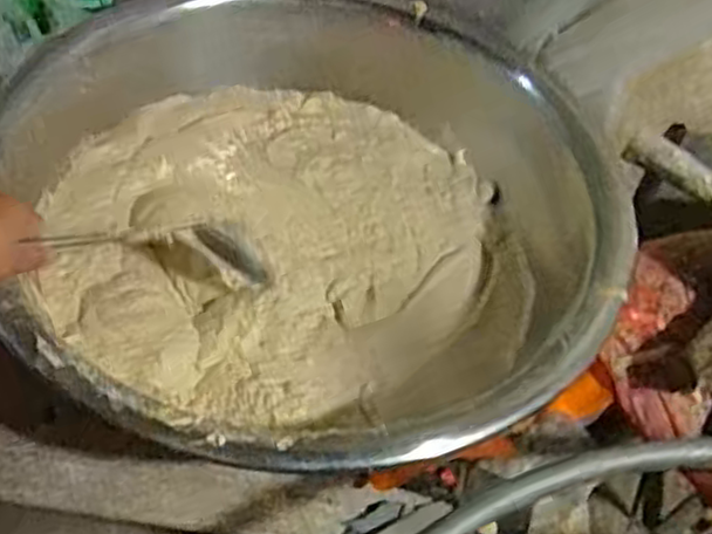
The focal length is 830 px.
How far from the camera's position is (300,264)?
0.842 m

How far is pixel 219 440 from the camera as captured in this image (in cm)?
57.1

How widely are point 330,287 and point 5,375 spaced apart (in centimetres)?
32.0

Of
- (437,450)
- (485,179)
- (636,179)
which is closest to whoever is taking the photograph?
(437,450)

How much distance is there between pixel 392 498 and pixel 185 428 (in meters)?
0.248

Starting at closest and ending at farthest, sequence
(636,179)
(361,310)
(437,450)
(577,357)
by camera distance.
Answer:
(437,450) < (577,357) < (361,310) < (636,179)

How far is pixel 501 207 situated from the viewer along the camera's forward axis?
0.937 metres

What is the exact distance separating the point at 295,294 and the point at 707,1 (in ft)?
1.615

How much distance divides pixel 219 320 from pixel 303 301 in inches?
3.78

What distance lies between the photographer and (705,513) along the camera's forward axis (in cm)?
85.6

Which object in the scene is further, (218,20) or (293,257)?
(218,20)

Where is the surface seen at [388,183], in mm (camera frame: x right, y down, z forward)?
(35, -94, 925)

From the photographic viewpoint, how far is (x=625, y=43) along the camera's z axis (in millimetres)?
859

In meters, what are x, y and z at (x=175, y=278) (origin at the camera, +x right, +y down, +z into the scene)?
(-0.176, 0.011, 0.793)

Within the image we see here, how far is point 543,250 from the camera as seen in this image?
0.901 metres

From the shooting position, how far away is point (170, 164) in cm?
89.7

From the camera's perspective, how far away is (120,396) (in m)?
0.590

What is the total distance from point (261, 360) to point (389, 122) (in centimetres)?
36.0

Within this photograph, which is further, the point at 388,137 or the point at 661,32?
the point at 388,137

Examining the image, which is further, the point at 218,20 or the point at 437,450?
the point at 218,20

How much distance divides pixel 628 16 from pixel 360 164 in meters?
0.319

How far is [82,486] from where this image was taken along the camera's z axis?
28.53 inches

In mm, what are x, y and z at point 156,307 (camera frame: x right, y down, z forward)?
(-188, 38, 765)
